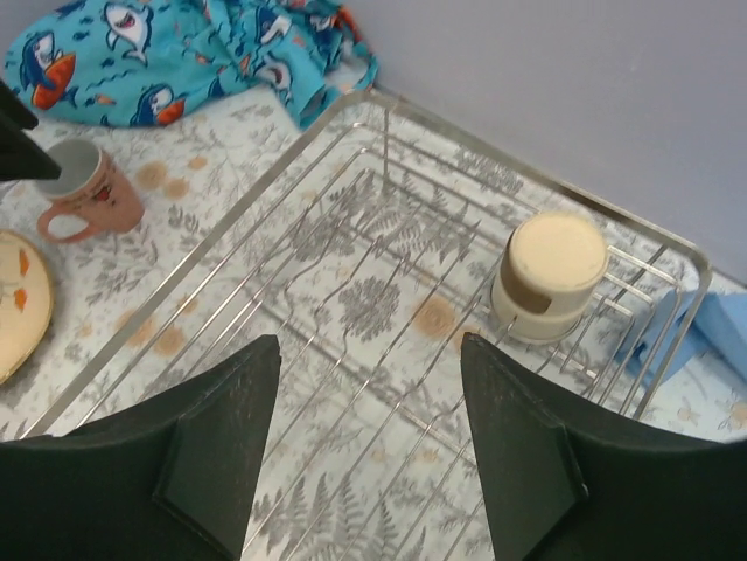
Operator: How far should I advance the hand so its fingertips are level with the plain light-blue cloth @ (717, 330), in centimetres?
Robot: Roughly 11.3 centimetres ahead of the tips.
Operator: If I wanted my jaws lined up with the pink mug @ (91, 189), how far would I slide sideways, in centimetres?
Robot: Roughly 25.8 centimetres to the left for the pink mug @ (91, 189).
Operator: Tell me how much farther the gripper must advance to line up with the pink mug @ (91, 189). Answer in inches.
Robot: Looks like 9.9 inches.
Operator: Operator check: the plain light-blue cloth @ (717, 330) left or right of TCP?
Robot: I'm going with right.
